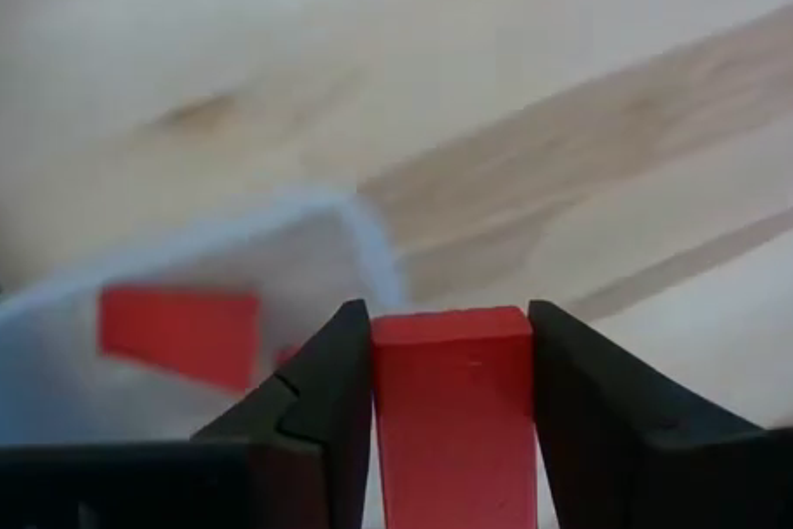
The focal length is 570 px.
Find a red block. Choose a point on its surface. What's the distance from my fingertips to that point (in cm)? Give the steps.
Where the fingertips would meet: pixel (442, 332), depth ~ 11.0 cm
Red block: pixel (185, 331), depth ~ 22.3 cm
Forward = object depth - fingertip depth = 22.3 - 11.0 = 11.3 cm
Right of the fingertips ~ -9.1 cm
Down from the fingertips ~ 2.0 cm
Straight-line distance = sqrt(forward**2 + right**2 + down**2) = sqrt(11.3**2 + (-9.1)**2 + 2.0**2) = 14.6 cm
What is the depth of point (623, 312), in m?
0.272
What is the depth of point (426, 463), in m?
0.096
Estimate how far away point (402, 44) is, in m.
0.213
